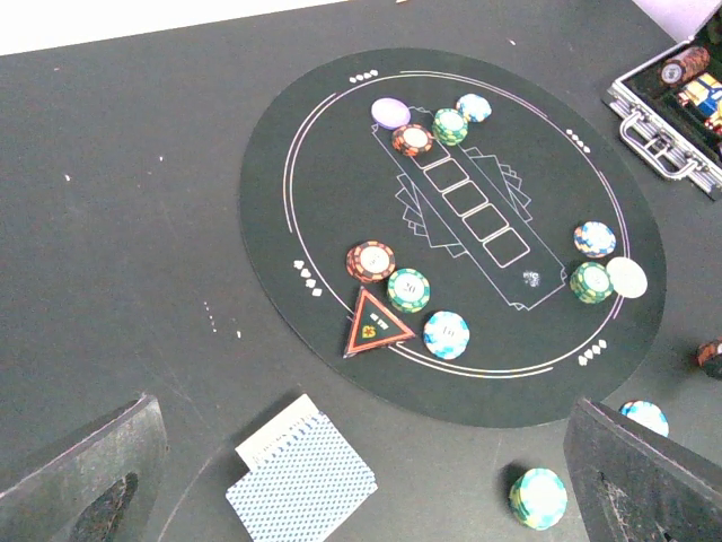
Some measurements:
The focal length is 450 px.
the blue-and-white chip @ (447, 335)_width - 4 cm
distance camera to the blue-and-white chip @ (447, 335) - 40 cm
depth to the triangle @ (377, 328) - 39 cm
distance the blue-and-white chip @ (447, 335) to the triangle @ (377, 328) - 6 cm
